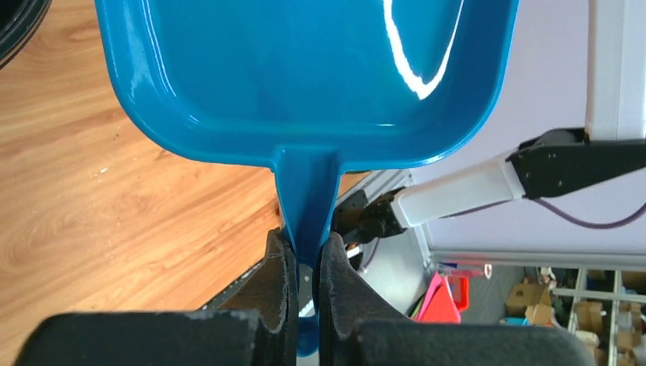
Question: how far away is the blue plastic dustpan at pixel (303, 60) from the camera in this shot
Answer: 5.1 inches

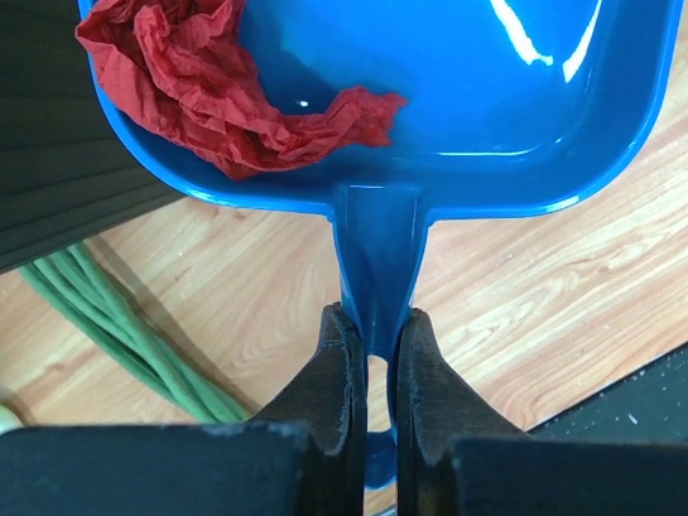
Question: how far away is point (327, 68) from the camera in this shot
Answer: 5.0 inches

